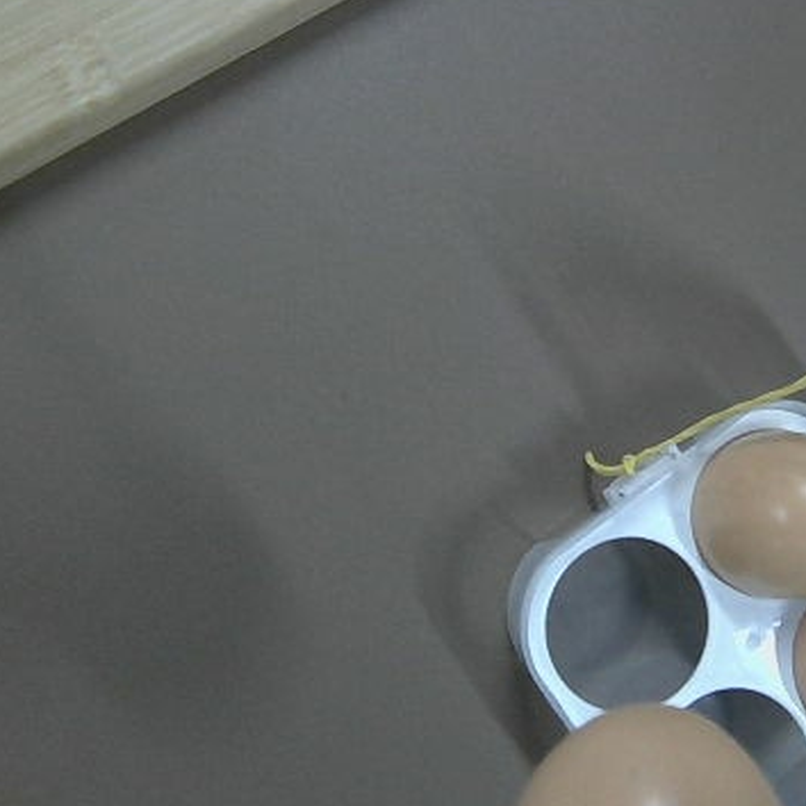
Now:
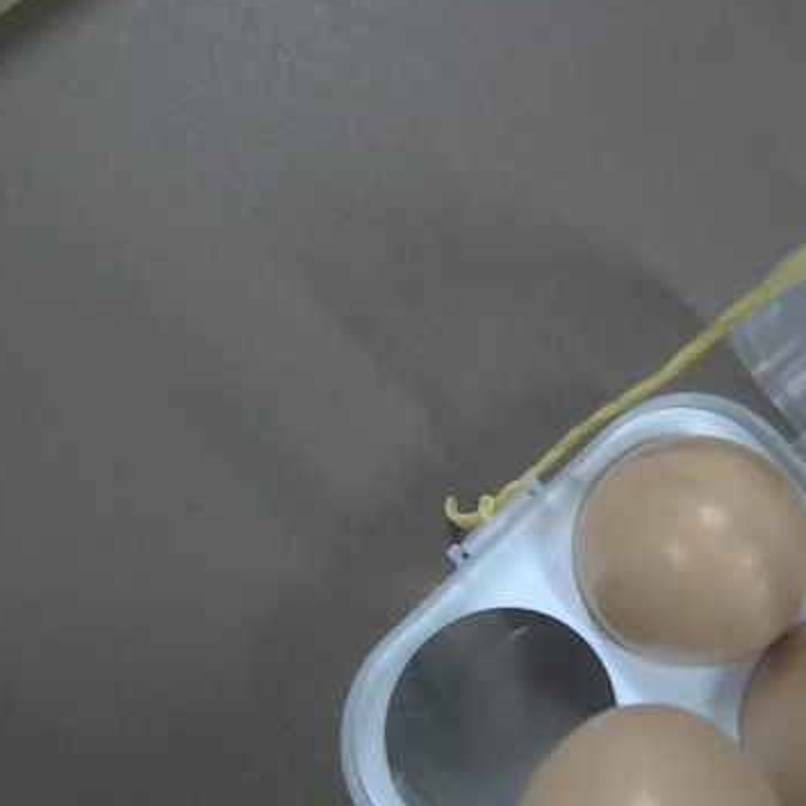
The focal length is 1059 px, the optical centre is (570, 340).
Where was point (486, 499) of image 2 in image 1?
[628, 457]
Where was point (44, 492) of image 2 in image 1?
[289, 406]
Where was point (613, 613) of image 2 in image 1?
[721, 551]
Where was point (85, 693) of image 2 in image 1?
[304, 562]
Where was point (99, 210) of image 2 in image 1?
[350, 195]
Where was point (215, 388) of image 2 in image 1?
[423, 344]
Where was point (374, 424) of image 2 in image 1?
[537, 389]
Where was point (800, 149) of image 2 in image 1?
out of view
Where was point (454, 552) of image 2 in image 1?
[609, 492]
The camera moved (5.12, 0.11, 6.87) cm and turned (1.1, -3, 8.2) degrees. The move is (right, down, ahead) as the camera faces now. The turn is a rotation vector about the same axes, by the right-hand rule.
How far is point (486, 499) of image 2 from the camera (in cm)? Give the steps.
In image 1: (628, 457)
Lens distortion: small
Corrected for the turn = (628, 457) rotated by (-1.1, 3, -8.2) degrees = (702, 465)
Disparity in x = 702 - 486 = 216 px
Pixels from centre = 702 - 570 = 132 px
Depth = (focal length * move right - pixels from centre * move ahead) / disparity = (1059 * 5.12 - 132 * 6.87) / 216 = (5422.08 - 906.84) / 216 = 4515.24 / 216 = 20.9 cm
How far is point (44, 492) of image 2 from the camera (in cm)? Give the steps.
In image 1: (289, 406)
Lens distortion: small
Corrected for the turn = (289, 406) rotated by (-1.1, 3, -8.2) degrees = (361, 461)
Disparity in x = 361 - 44 = 317 px
Pixels from centre = 361 - 570 = -209 px
Depth = (focal length * move right - pixels from centre * move ahead) / disparity = (1059 * 5.12 - (-209) * 6.87) / 317 = (5422.08 - (-1435.83)) / 317 = 6857.91 / 317 = 21.6 cm
